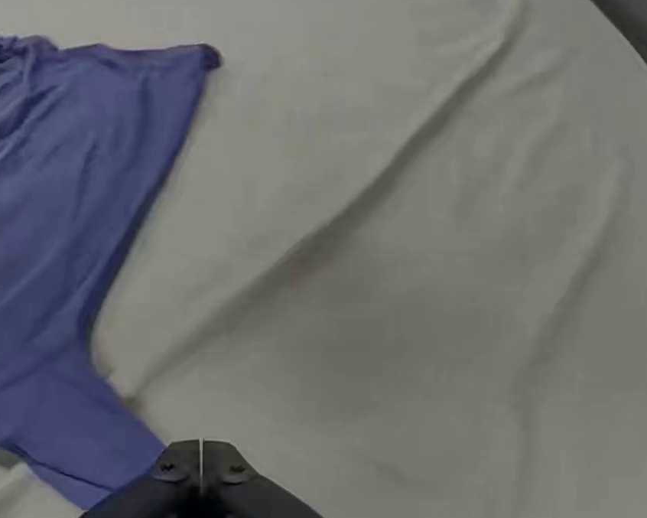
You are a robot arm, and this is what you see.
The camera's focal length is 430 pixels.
**Question:** What's the depth to the spot at pixel (547, 227)? (in centimeters)
**Answer:** around 36.9 cm

**Question:** Are the camera and the spot at pixel (53, 382) separated by more than 17 cm? Answer yes or no.
**Answer:** yes

**Question:** How far away from the viewer does the spot at pixel (16, 373) sit? (in centimeters)
**Answer:** around 23.1 cm

**Question:** Which is closest to the camera between the spot at pixel (0, 233) and the spot at pixel (144, 427)?
**Answer:** the spot at pixel (144, 427)

**Question:** Looking at this photo, would you say the spot at pixel (402, 268) is nearer to the camera than the spot at pixel (153, 63)? Answer yes or no.
**Answer:** yes

**Question:** Measure how far the spot at pixel (53, 382) and the spot at pixel (16, 373) are from each other. (in centimeters)
**Answer:** around 3.0 cm

**Question:** Length of the straight line joining the spot at pixel (144, 427) and the spot at pixel (402, 268)? (in centimeters)
**Answer:** around 21.0 cm

